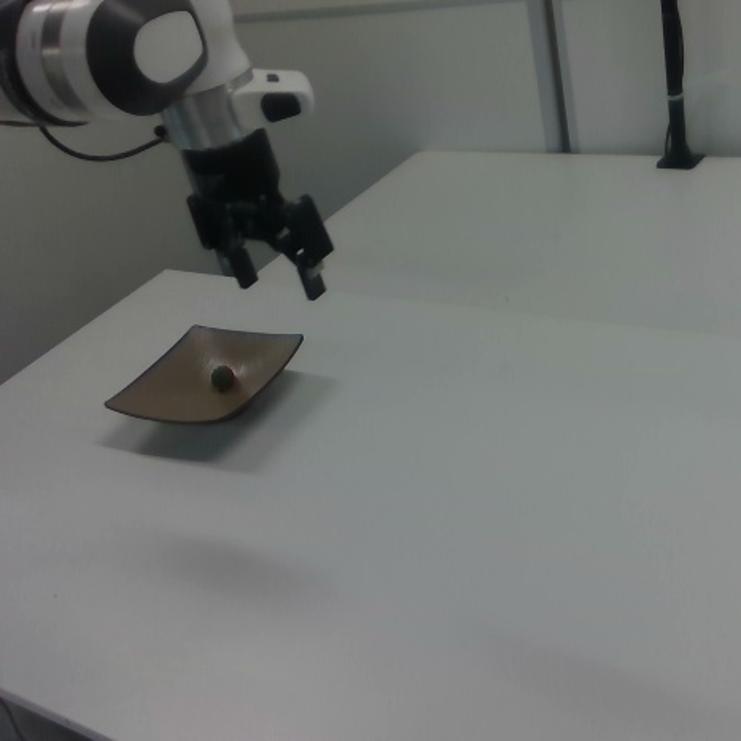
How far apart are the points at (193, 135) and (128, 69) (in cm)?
12.0
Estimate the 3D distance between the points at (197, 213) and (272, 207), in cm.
10.3
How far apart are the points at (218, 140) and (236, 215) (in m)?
0.095
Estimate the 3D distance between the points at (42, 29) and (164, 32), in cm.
8.7
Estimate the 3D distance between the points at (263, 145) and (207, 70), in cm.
8.6
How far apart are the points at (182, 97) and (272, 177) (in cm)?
10.8
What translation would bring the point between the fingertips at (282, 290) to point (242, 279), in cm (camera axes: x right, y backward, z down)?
-4.2, -1.2, -1.2
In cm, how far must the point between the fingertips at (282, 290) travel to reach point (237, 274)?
4.9
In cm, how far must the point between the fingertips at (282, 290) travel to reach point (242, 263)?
5.1
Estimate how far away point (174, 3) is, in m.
0.731
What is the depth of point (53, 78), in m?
0.713
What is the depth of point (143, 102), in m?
0.725
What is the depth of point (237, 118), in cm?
82.0
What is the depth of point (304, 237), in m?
0.869
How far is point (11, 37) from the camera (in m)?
0.720
